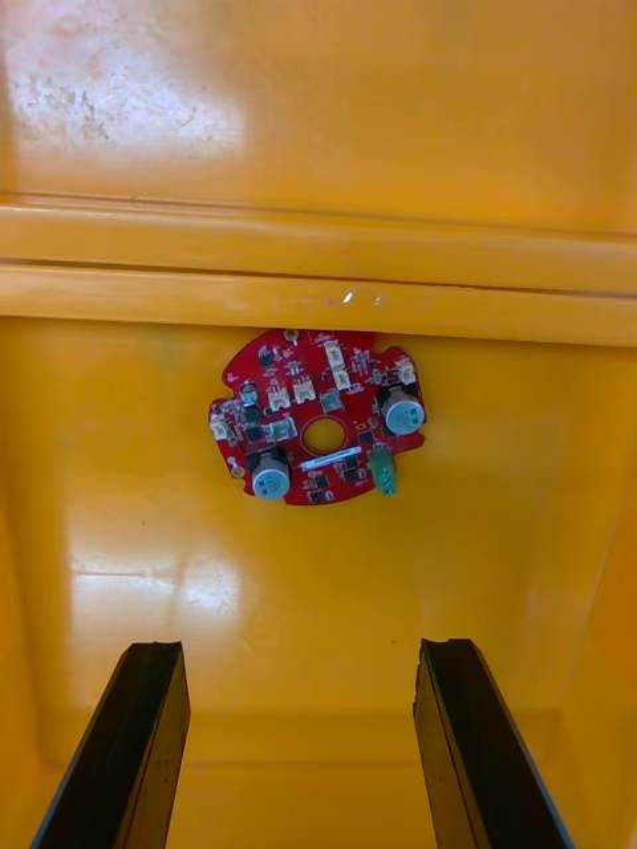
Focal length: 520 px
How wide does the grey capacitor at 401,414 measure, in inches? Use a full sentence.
Width-wise, the grey capacitor at 401,414 comes in at 0.7 inches.

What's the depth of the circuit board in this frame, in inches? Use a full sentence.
The circuit board is at a depth of 8.6 inches.

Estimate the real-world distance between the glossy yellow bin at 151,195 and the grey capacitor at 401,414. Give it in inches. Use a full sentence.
distance from the glossy yellow bin at 151,195 to the grey capacitor at 401,414 is roughly 5.2 inches

